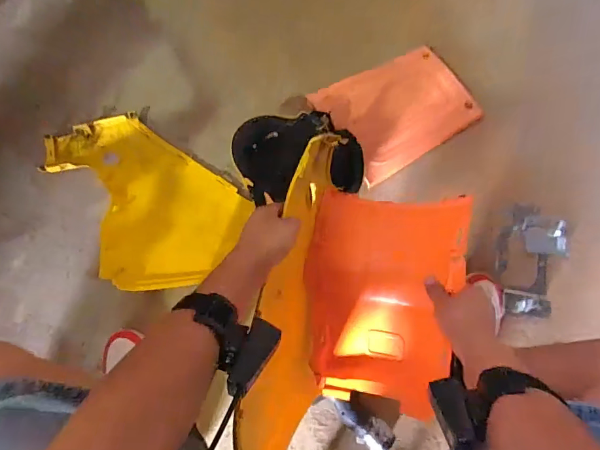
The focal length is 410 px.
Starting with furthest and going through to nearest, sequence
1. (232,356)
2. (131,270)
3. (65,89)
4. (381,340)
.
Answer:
(65,89), (131,270), (381,340), (232,356)

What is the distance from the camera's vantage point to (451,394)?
408mm

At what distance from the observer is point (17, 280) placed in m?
0.804

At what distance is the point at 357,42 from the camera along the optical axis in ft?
4.283

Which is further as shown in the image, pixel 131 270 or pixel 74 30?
pixel 74 30

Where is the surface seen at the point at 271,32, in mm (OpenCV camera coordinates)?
(-86, -575, 1213)

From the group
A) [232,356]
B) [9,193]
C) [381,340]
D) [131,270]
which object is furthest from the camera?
[9,193]

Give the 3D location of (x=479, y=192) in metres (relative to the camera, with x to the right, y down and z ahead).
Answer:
(0.460, -0.083, 1.041)

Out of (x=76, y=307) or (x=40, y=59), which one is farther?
(x=40, y=59)

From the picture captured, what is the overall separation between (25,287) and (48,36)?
66.6 cm

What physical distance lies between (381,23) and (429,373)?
1.104m

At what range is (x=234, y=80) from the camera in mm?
1059

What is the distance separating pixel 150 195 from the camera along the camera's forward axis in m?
0.868

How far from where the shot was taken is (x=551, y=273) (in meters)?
0.836

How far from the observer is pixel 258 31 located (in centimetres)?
119.8

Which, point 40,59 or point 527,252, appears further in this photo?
point 40,59

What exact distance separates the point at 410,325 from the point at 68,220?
712 millimetres

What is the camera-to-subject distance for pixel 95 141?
914 millimetres

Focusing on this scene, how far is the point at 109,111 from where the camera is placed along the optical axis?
3.193 ft

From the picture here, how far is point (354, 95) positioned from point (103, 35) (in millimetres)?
690

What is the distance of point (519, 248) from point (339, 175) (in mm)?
400

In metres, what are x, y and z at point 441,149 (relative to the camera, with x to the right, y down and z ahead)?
(0.407, -0.218, 1.171)

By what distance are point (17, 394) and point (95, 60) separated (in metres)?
0.975
